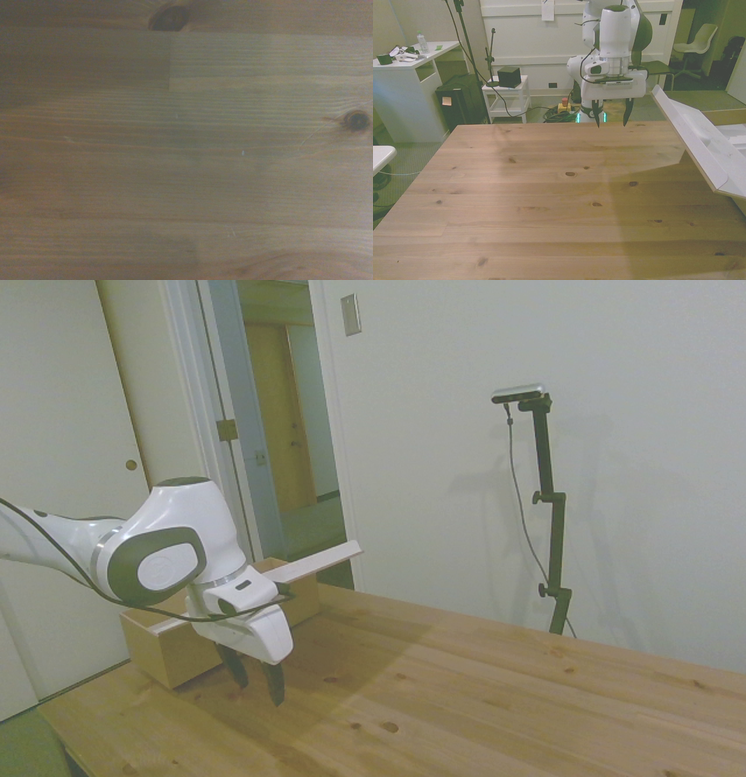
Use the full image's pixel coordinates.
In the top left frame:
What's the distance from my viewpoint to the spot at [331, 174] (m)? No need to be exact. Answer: 0.24 m
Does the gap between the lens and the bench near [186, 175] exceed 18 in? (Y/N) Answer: N
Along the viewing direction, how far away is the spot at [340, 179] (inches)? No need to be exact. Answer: 9 in
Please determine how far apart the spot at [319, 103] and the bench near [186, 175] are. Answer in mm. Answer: 105 mm
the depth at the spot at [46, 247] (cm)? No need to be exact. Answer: 23 cm
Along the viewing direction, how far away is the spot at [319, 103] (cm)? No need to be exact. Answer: 25 cm
